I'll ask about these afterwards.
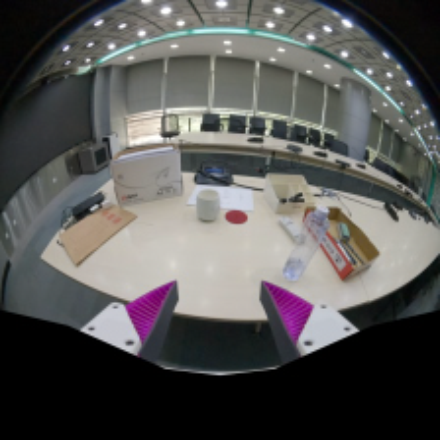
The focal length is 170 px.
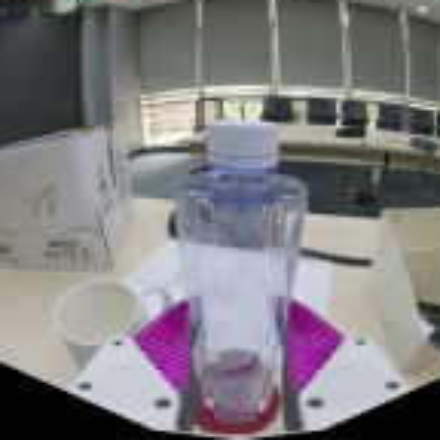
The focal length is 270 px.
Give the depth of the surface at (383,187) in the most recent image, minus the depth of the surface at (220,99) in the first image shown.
-277.9 centimeters
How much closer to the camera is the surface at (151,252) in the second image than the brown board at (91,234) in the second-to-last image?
7.3 centimeters
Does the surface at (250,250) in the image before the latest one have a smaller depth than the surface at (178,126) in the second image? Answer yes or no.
yes
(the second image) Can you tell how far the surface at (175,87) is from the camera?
roughly 461.4 centimeters
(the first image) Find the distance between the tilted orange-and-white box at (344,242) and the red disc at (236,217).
roughly 48.2 centimeters
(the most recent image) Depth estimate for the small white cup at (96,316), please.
roughly 23.3 centimeters
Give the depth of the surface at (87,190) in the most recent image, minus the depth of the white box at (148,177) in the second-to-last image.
-32.8 centimeters
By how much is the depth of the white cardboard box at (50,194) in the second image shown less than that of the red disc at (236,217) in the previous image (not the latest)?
34.5 centimeters
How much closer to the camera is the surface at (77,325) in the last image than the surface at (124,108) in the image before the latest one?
352.1 centimeters
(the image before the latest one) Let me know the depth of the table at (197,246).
roughly 54.8 centimeters
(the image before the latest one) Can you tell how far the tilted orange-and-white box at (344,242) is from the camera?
roughly 57.7 centimeters
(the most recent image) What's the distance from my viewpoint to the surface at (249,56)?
roughly 414.9 centimeters
